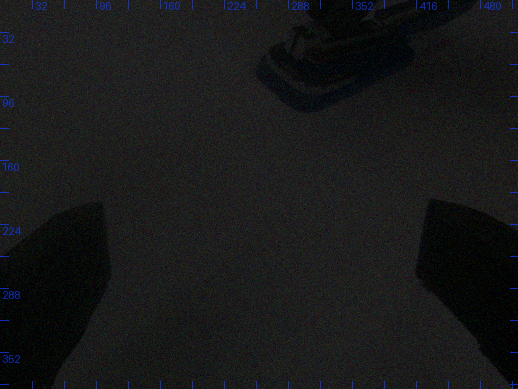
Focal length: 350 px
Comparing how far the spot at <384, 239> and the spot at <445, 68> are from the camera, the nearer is the spot at <384, 239>.
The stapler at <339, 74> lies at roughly 24 centimetres from the camera.
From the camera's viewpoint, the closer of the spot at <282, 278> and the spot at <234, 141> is the spot at <282, 278>.
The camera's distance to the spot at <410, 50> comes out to 29 centimetres.
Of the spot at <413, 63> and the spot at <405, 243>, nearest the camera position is the spot at <405, 243>.
